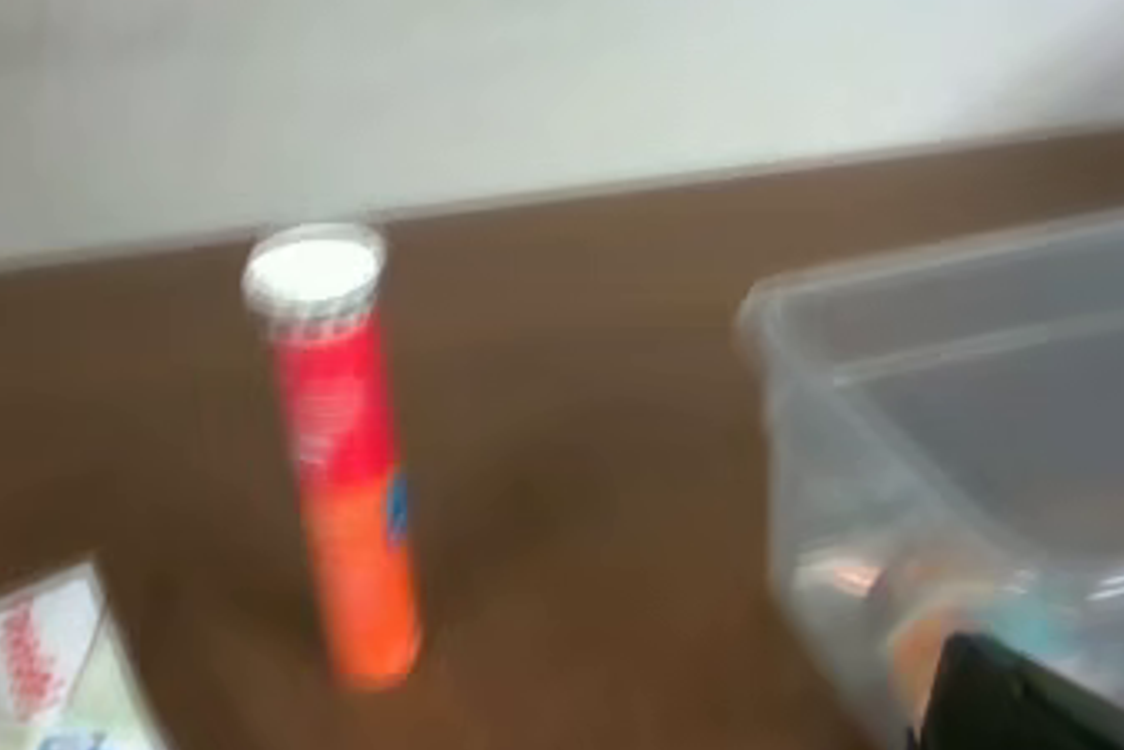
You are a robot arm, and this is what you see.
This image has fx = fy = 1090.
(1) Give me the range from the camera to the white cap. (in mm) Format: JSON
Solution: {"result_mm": 271}
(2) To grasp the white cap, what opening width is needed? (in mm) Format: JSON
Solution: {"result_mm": 34}
